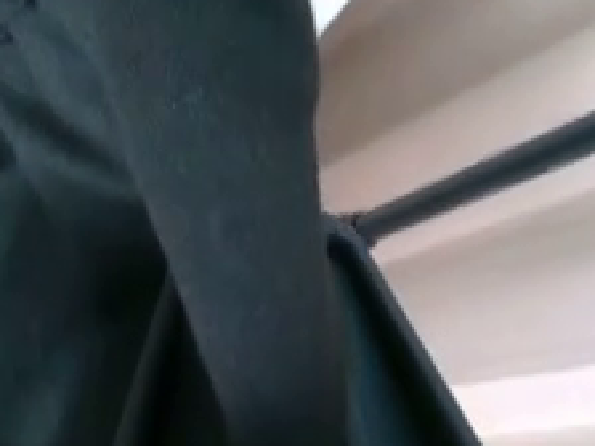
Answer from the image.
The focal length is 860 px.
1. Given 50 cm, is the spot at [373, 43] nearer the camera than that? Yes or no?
no
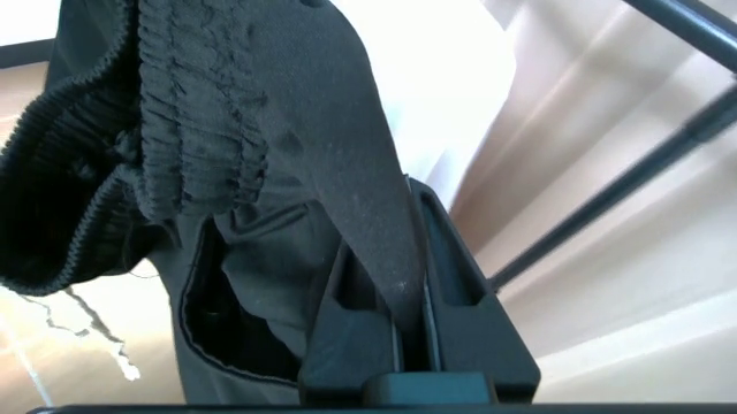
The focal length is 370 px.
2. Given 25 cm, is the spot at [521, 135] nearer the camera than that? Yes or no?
no
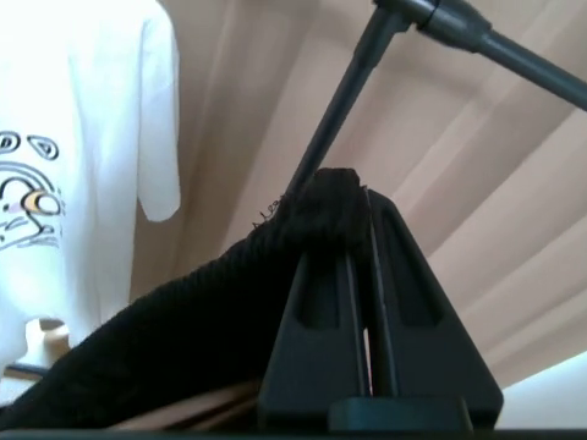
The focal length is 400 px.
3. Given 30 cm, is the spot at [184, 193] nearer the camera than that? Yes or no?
no
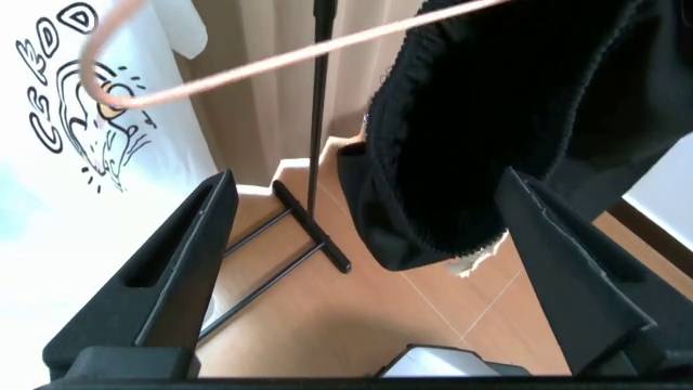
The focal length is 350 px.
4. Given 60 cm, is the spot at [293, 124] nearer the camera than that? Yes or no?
no
